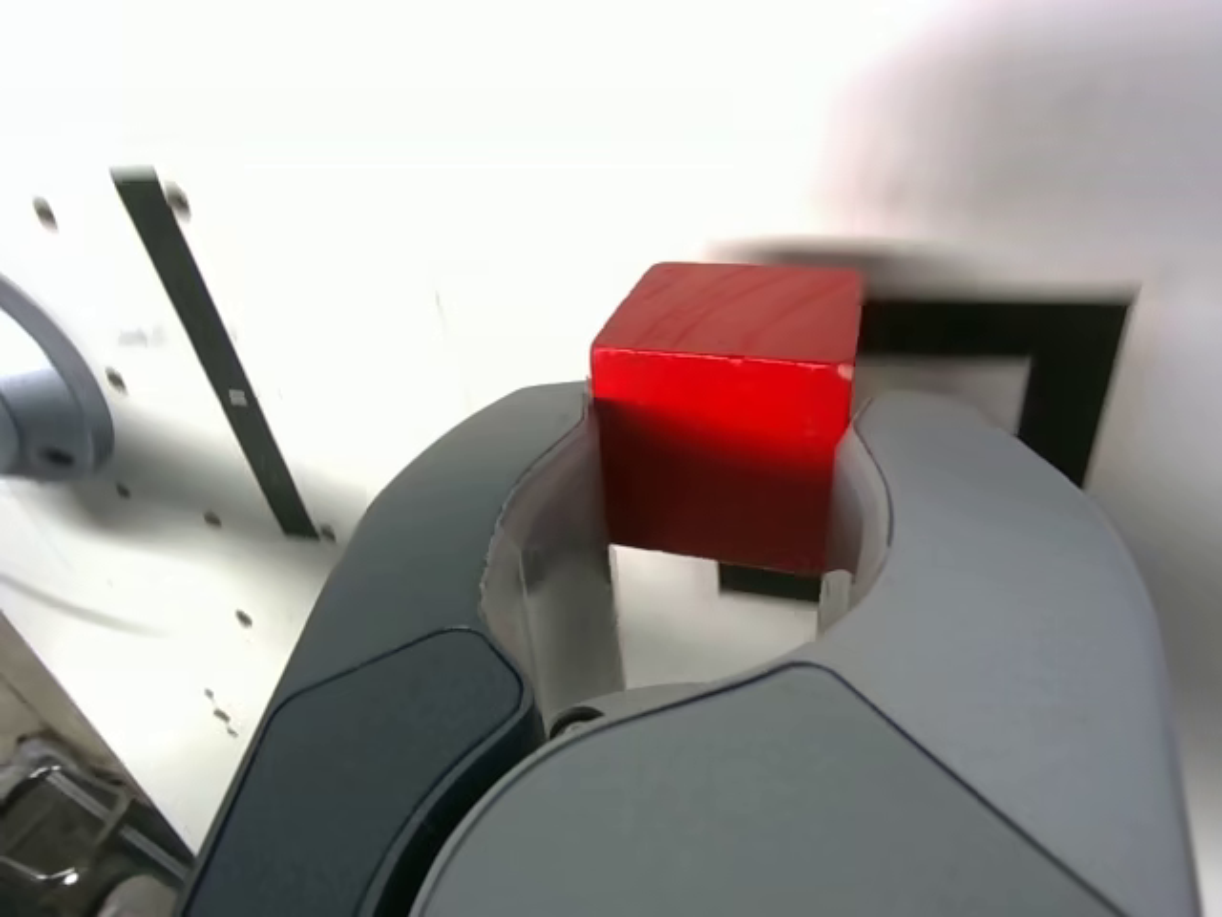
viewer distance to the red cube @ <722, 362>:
108 millimeters
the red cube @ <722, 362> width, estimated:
38 millimeters
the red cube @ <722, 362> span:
54 millimeters
